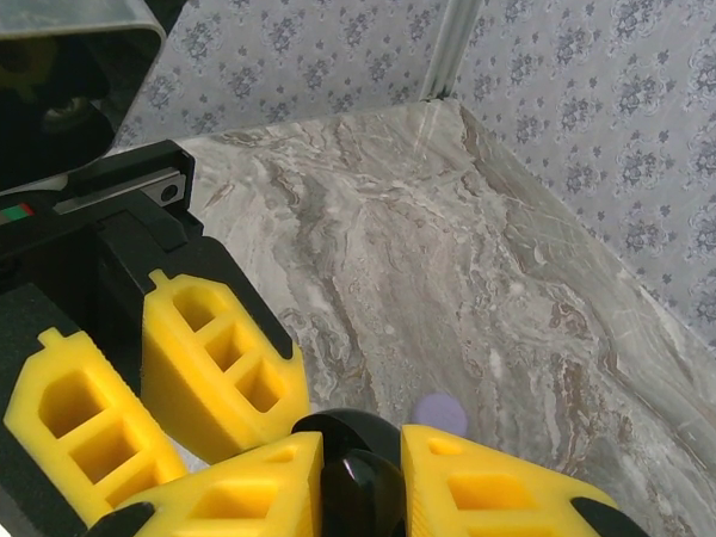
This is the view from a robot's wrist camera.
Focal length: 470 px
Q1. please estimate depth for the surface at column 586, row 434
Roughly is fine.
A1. The estimated depth of the surface at column 586, row 434 from the camera is 445 millimetres.

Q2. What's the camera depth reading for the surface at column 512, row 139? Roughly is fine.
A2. The distance from the camera to the surface at column 512, row 139 is 742 millimetres.

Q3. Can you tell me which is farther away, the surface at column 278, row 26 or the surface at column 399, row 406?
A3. Between the surface at column 278, row 26 and the surface at column 399, row 406, the more distant from the lens is the surface at column 278, row 26.

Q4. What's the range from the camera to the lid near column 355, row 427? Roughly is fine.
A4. The camera is separated from the lid near column 355, row 427 by 98 millimetres.

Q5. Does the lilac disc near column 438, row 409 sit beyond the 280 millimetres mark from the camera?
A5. yes

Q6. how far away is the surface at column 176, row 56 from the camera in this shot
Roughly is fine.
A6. The depth of the surface at column 176, row 56 is 596 millimetres.

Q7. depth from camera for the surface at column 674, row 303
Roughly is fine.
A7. Relative to the camera, the surface at column 674, row 303 sits at a depth of 580 millimetres.

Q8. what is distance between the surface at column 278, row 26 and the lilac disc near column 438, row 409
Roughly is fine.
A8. As the crow flies, the surface at column 278, row 26 to the lilac disc near column 438, row 409 is 536 millimetres.

